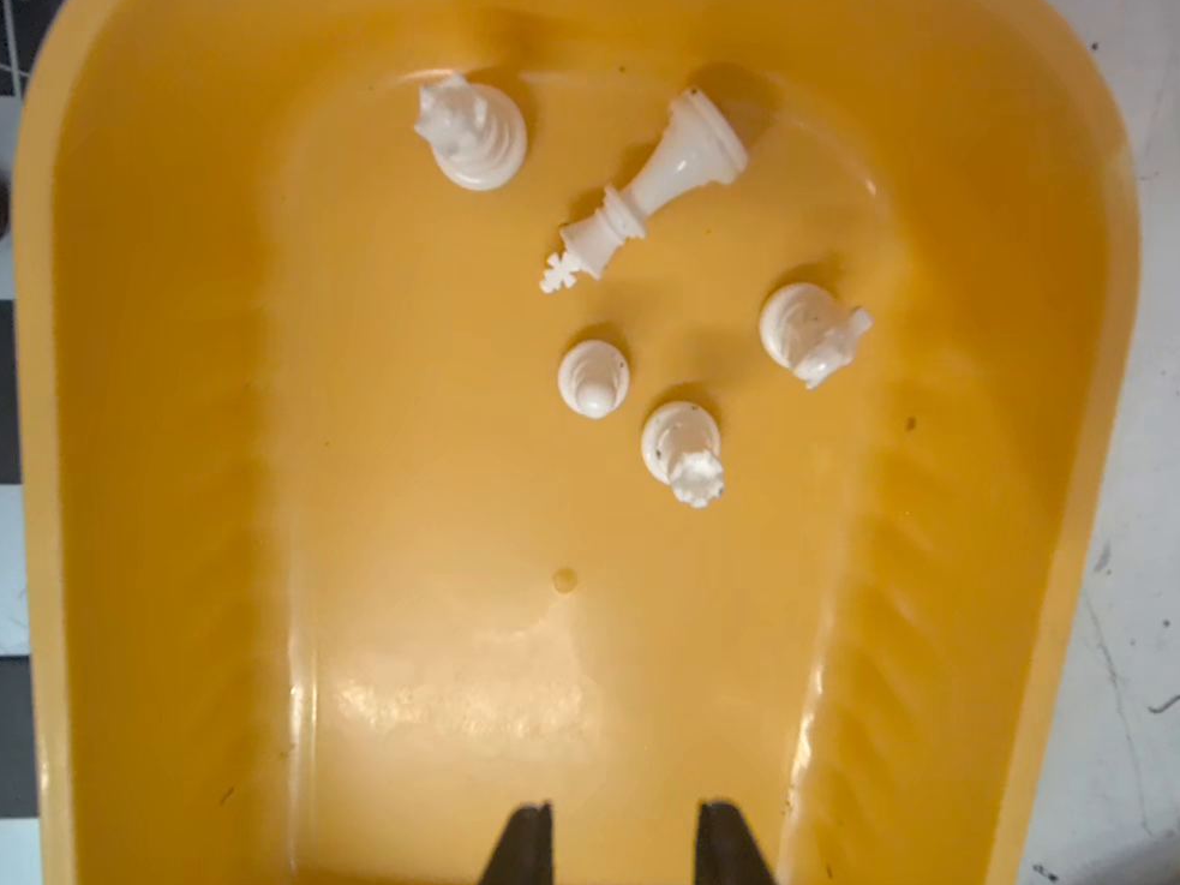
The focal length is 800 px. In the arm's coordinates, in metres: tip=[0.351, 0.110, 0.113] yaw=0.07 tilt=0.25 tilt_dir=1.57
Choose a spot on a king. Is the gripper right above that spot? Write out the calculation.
King: pixel (646, 189)
Going straight down, the gripper lands at: (605, 524)
Gap right in the picture ≈ 0.008 m
Gap up in the picture ≈ 0.072 m
Picture right, in the arm's axes = (cos(yaw), sin(yaw)) = (cos(0.07), sin(0.07)) = (0.998, 0.070)
Picture up, in the arm's axes = (-sin(yaw), cos(yaw)) = (-0.070, 0.998)
Move = gap right × picture right + gap up × picture up = 0.008 × (0.998, 0.070) + 0.072 × (-0.070, 0.998) = (0.003, 0.072) m
Target = tip + move = (0.351, 0.110) + (0.003, 0.072) = (0.354, 0.182) m
Length of the move = √(0.003² + 0.072²) = 0.072 m
Lined up (within 0.02 m)? 0.072 ≥ 0.02, so no
